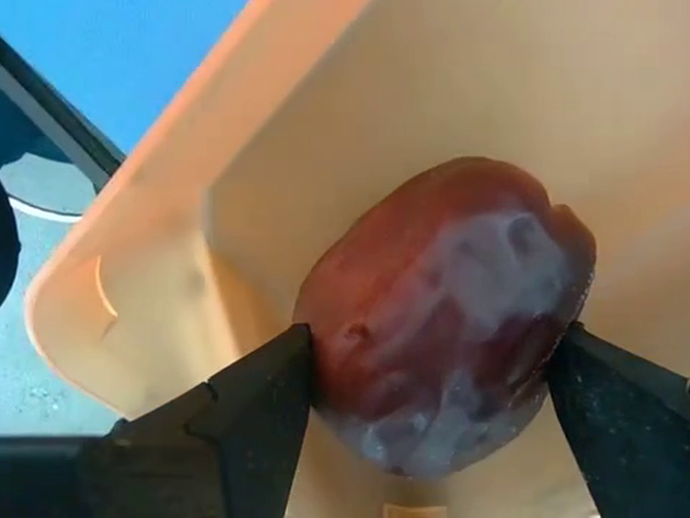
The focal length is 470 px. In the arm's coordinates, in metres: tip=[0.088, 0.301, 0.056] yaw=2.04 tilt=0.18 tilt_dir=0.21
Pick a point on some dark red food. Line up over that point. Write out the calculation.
Dark red food: at (446, 308)
Spot straight below the gripper: (427, 338)
Error right in the picture ~ 0.004 m
Error up in the picture ~ 0.016 m
Picture right, in the arm's axes = (cos(yaw), sin(yaw)) = (cos(2.04), sin(2.04)) = (-0.452, 0.892)
Picture up, in the arm's axes = (-sin(yaw), cos(yaw)) = (-0.892, -0.452)
Move = error right * picture right + error up * picture up = 0.004 * (-0.452, 0.892) + 0.016 * (-0.892, -0.452) = (-0.016, -0.004) m
New position = tip + move = (0.088, 0.301) + (-0.016, -0.004) = (0.072, 0.297) m
Length of the move = sqrt((-0.016)**2 + (-0.004)**2) = 0.016 m
Already lined up (within 0.02 m)? 0.016 < 0.02, so yes
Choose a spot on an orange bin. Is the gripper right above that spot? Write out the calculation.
Orange bin: at (278, 128)
Spot straight below the gripper: (427, 338)
Error right in the picture ~ -0.045 m
Error up in the picture ~ 0.034 m
Picture right, in the arm's axes = (cos(yaw), sin(yaw)) = (cos(2.04), sin(2.04)) = (-0.452, 0.892)
Picture up, in the arm's axes = (-sin(yaw), cos(yaw)) = (-0.892, -0.452)
Move = error right * picture right + error up * picture up = -0.045 * (-0.452, 0.892) + 0.034 * (-0.892, -0.452) = (-0.010, -0.056) m
New position = tip + move = (0.088, 0.301) + (-0.010, -0.056) = (0.078, 0.245) m
Length of the move = sqrt((-0.010)**2 + (-0.056)**2) = 0.057 m
Lined up (within 0.02 m)? 0.057 >= 0.02, so no
